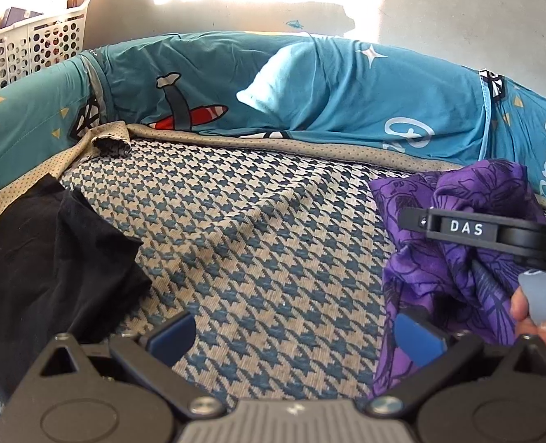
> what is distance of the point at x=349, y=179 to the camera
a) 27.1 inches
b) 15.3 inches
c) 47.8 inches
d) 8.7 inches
b
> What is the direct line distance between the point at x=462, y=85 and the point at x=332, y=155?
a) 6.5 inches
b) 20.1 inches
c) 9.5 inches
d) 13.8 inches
c
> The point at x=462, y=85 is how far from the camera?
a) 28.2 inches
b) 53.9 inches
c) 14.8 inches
c
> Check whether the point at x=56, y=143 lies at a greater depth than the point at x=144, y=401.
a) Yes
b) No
a
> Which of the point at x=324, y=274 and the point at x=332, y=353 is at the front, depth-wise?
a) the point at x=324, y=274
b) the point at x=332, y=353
b
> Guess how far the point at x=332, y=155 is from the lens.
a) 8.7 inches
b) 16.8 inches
b
